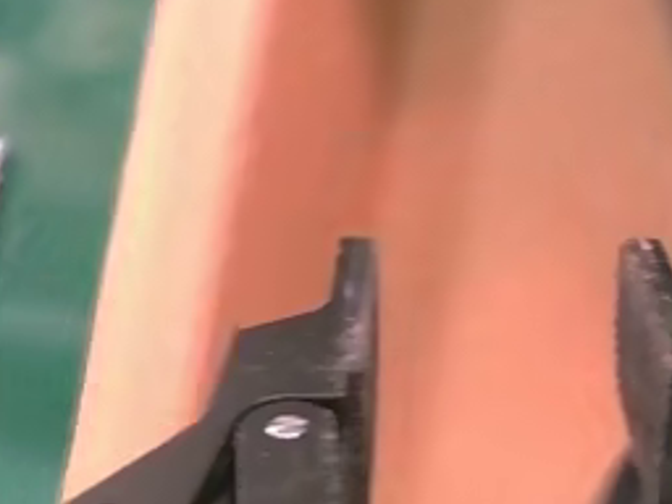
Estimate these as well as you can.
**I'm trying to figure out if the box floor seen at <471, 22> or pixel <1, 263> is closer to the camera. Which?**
The box floor seen at <471, 22>.

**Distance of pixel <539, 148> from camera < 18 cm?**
No.

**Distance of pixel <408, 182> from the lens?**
32.5 cm.

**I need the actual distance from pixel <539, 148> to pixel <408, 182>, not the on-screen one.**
4.3 cm.

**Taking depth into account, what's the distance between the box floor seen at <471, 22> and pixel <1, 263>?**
105.5 cm.

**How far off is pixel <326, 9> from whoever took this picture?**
31.3 cm.

